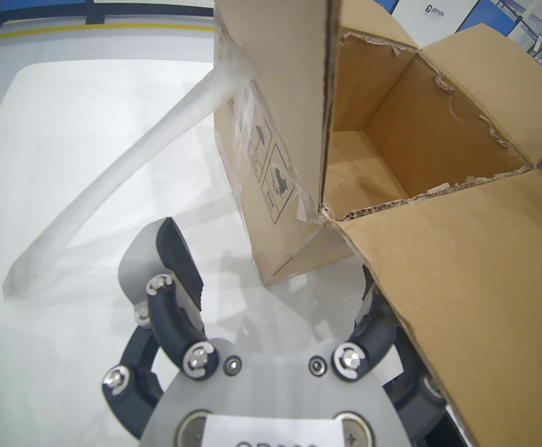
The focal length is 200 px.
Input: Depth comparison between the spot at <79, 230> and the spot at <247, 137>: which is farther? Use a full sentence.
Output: Measured from the camera, the farther of the spot at <79, 230> and the spot at <247, 137> is the spot at <79, 230>.
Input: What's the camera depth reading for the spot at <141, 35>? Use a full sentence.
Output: The camera is separated from the spot at <141, 35> by 142.4 centimetres.
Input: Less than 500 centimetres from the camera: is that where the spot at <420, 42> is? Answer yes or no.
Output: yes
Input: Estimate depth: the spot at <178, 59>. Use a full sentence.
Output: The estimated depth of the spot at <178, 59> from the camera is 140.8 centimetres.
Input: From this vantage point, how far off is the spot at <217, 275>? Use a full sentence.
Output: Seen from the camera, the spot at <217, 275> lies at a depth of 22.9 centimetres.
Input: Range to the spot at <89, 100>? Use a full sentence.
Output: The distance between the camera and the spot at <89, 100> comes out to 29.0 centimetres.
